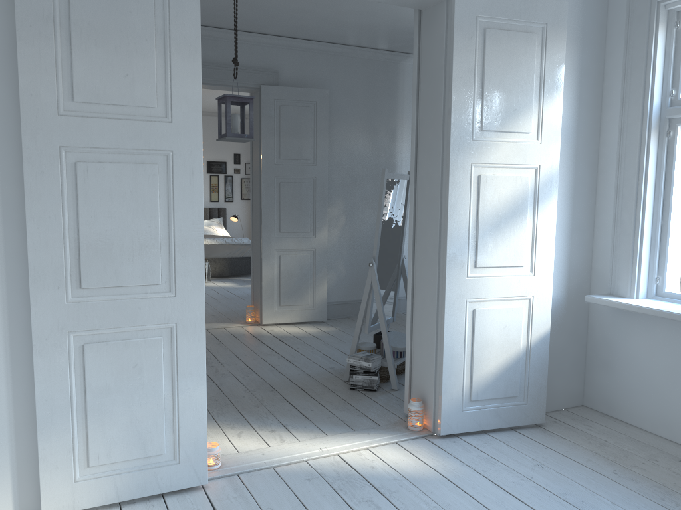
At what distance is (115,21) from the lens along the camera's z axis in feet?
7.43

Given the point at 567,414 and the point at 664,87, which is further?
the point at 567,414

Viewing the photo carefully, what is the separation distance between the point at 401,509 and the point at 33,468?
1516mm

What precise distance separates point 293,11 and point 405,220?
2024 millimetres

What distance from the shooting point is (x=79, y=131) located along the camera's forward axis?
2.25 meters

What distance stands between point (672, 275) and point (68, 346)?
3.07 metres

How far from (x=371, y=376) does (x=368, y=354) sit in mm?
150

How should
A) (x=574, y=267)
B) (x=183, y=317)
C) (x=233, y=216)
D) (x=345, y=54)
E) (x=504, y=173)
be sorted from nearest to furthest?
(x=183, y=317), (x=504, y=173), (x=574, y=267), (x=345, y=54), (x=233, y=216)

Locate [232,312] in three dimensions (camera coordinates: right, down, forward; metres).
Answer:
(-1.20, 0.52, 6.57)

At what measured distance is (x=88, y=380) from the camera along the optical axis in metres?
2.37

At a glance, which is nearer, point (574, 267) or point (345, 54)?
point (574, 267)

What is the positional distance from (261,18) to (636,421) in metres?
4.19

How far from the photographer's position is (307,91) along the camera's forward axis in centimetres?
575

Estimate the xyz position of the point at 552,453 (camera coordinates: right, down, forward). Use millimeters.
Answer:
(1092, 971, 3040)

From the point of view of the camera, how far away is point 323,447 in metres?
3.06

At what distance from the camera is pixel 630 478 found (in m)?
2.78

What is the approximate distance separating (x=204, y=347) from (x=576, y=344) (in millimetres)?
2346

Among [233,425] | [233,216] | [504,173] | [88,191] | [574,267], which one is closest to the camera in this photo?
[88,191]

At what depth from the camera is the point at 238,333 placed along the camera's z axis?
5604 mm

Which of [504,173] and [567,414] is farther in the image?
[567,414]

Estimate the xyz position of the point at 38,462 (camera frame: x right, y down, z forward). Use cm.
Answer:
(-119, 78, 232)

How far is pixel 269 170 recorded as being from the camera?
18.8ft

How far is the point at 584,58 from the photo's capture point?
11.3ft
